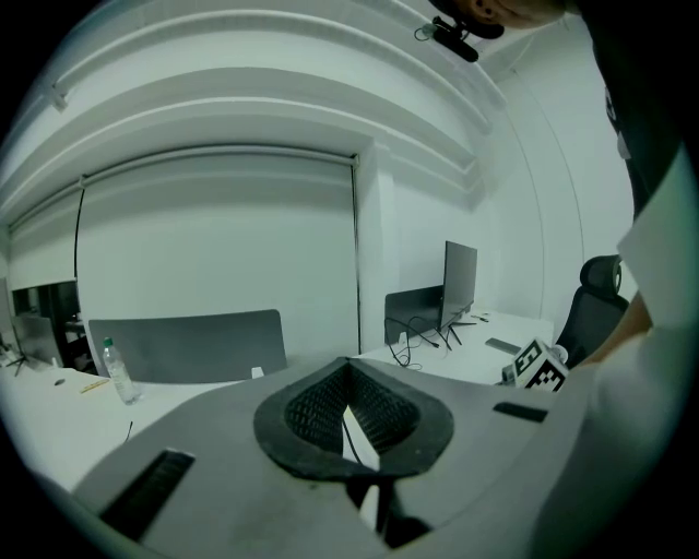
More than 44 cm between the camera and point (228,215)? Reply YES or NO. YES.
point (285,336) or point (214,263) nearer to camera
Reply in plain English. Between point (285,336) and point (214,263), the one closer to the camera is point (214,263).
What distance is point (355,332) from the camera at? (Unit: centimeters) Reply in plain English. The distance from the camera to point (355,332) is 95.7 cm.
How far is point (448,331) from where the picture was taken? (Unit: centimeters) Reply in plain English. Point (448,331) has a depth from the camera of 79.3 cm.
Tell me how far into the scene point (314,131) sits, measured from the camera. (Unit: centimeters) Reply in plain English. The distance between the camera and point (314,131) comes out to 63.7 cm.
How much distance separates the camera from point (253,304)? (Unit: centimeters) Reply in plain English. By my estimate, point (253,304) is 71.7 cm from the camera.
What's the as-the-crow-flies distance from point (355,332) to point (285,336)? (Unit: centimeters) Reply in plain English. The vector from point (355,332) to point (285,336) has a length of 40.2 cm.
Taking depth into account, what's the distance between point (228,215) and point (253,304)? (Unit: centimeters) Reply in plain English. The estimated distance from point (253,304) to point (228,215) is 43.7 cm.
